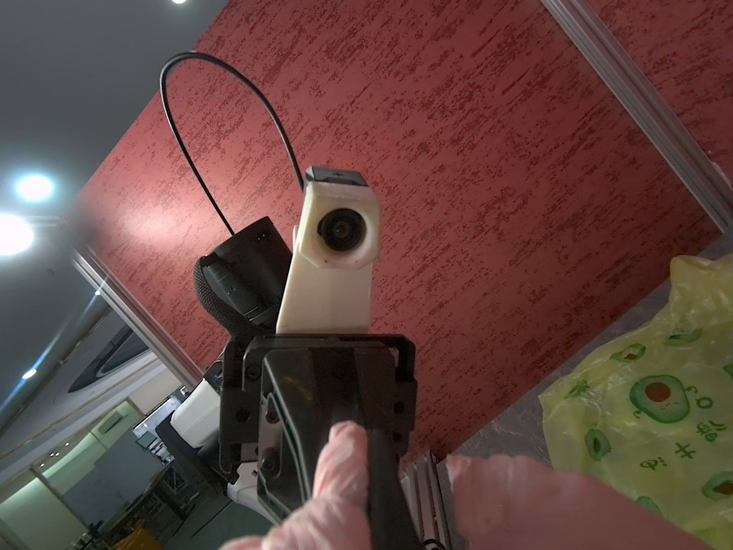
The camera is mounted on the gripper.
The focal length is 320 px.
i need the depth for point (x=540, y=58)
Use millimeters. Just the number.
599
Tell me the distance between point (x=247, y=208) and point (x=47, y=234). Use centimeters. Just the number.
45.1
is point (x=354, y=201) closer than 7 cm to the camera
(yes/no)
no
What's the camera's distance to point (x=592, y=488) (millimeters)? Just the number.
79
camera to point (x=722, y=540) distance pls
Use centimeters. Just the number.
29.3
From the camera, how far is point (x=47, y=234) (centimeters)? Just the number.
68.5
